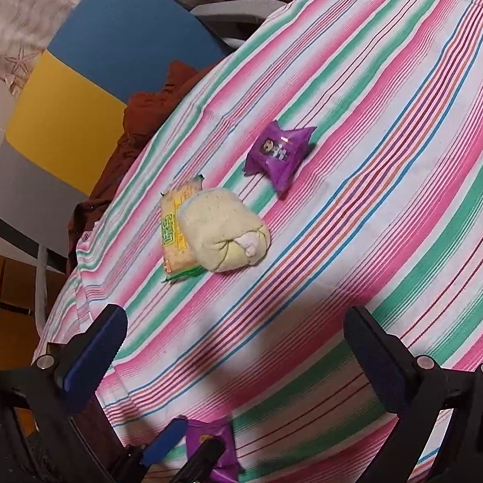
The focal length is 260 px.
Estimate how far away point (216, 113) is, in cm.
29.8
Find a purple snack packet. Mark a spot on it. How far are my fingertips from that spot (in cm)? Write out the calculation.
Where the fingertips would meet: at (236, 301), depth ≈ 12.9 cm
Purple snack packet: at (278, 151), depth ≈ 18.7 cm
Ahead = object depth − fingertip depth = 18.7 − 12.9 = 5.8 cm
Right of the fingertips ≈ 3.2 cm
Down from the fingertips ≈ -9.5 cm
Total distance = √(ahead² + right² + down²) = √(5.8² + 3.2² + (-9.5)²) = 11.6 cm
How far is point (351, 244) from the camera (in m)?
0.16
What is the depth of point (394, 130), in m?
0.16
